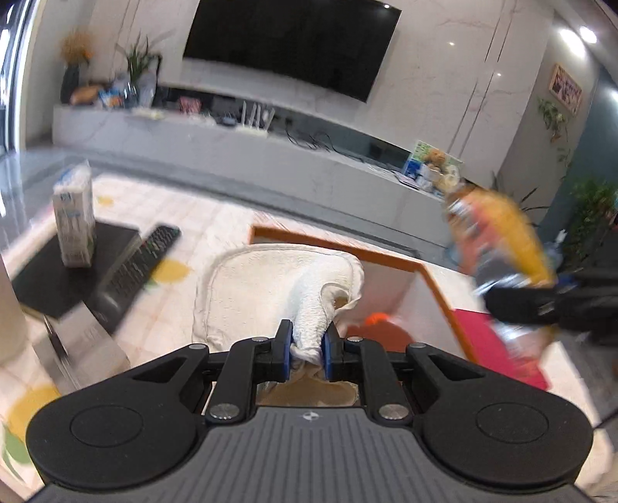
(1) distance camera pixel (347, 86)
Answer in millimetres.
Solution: 1466 millimetres
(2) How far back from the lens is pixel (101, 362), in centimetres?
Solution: 20.0 centimetres
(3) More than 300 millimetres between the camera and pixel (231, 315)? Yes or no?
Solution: no
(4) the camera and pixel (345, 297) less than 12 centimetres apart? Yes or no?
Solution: no
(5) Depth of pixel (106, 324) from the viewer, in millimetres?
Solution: 241 millimetres
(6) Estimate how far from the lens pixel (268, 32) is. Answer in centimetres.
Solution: 127.3 centimetres
